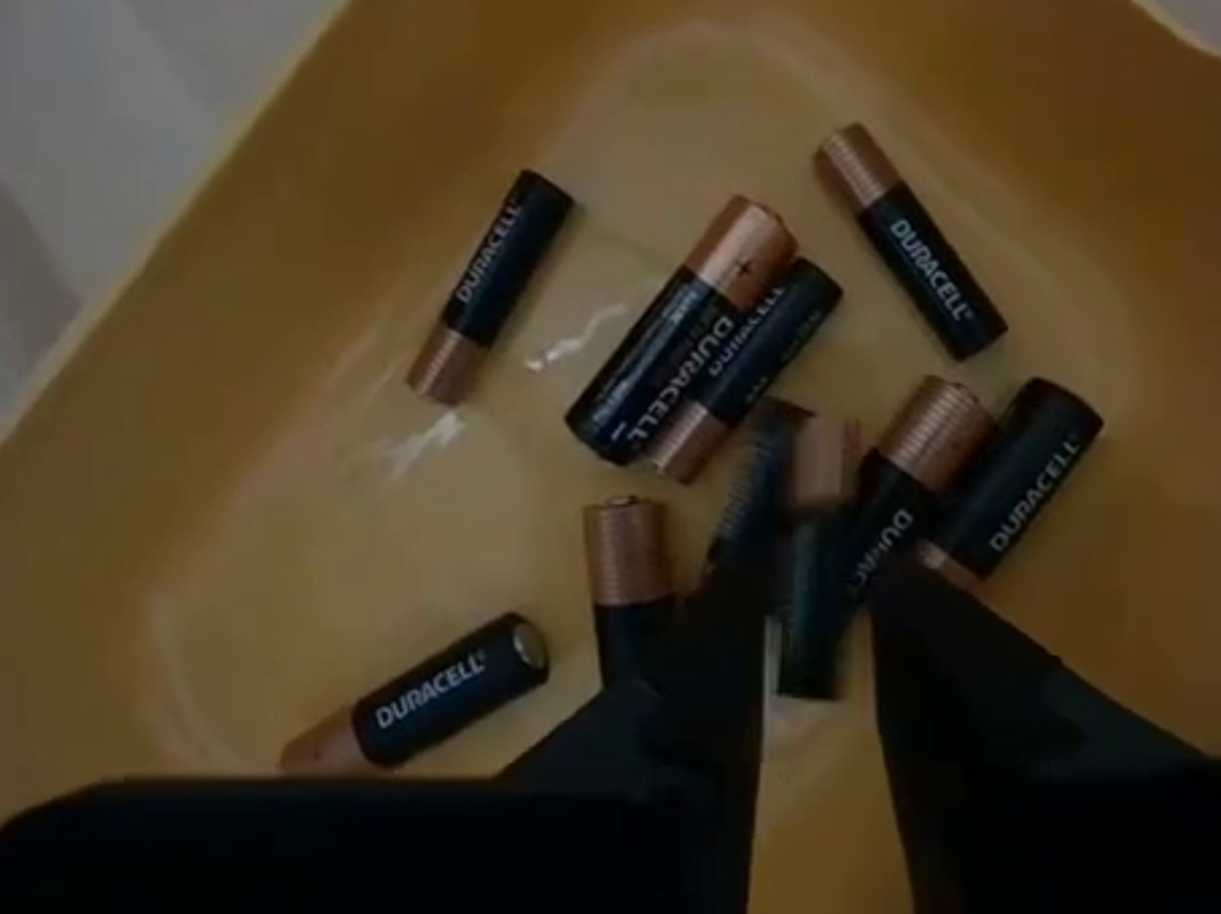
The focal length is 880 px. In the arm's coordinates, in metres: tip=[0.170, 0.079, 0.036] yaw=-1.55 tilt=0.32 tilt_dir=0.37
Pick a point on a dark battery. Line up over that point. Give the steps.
Dark battery: pixel (807, 508)
Spot straight below the gripper: (801, 536)
Gap right in the picture ≈ 0.001 m
Gap up in the picture ≈ 0.005 m
Picture right, in the arm's axes = (cos(yaw), sin(yaw)) = (cos(-1.55), sin(-1.55)) = (0.021, -1.000)
Picture up, in the arm's axes = (-sin(yaw), cos(yaw)) = (1.000, 0.021)
Move = gap right × picture right + gap up × picture up = 0.001 × (0.021, -1.000) + 0.005 × (1.000, 0.021) = (0.005, -0.001) m
Goal = tip + move = (0.170, 0.079) + (0.005, -0.001) = (0.175, 0.078) m
Distance to move = √(0.005² + (-0.001)²) = 0.005 m
Lined up before the move (within 0.02 m)? 0.005 < 0.02, so yes
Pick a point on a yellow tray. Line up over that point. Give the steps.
Yellow tray: pixel (165, 373)
Spot straight below the gripper: (801, 536)
Gap right in the picture ≈ -0.095 m
Gap up in the picture ≈ 0.026 m
Picture right, in the arm's axes = (cos(yaw), sin(yaw)) = (cos(-1.55), sin(-1.55)) = (0.021, -1.000)
Picture up, in the arm's axes = (-sin(yaw), cos(yaw)) = (1.000, 0.021)
Move = gap right × picture right + gap up × picture up = -0.095 × (0.021, -1.000) + 0.026 × (1.000, 0.021) = (0.024, 0.096) m
Goal = tip + move = (0.170, 0.079) + (0.024, 0.096) = (0.194, 0.175) m
Distance to move = √(0.024² + 0.096²) = 0.099 m
Lined up before the move (within 0.02 m)? 0.099 ≥ 0.02, so no
